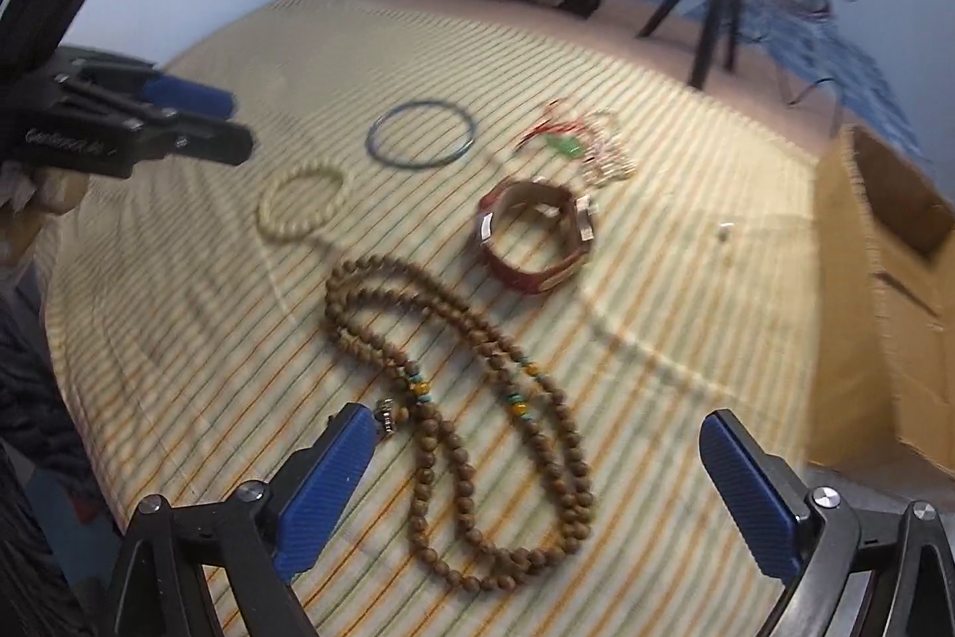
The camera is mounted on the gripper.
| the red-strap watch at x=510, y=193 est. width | 5.4 cm |
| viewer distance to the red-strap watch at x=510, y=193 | 20.4 cm |
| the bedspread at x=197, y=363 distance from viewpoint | 14.9 cm |
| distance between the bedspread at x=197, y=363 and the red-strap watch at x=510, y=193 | 18.4 cm |
